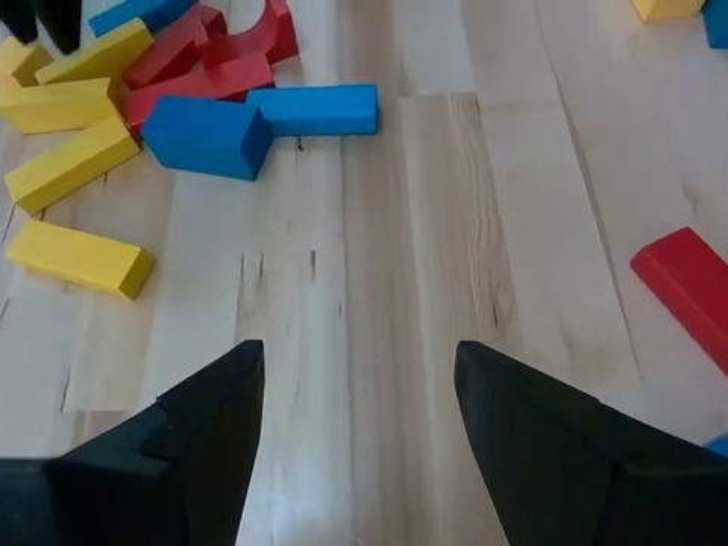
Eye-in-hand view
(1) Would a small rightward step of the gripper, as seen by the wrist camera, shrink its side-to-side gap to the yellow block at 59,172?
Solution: no
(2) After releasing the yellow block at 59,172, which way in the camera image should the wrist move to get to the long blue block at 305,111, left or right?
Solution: right
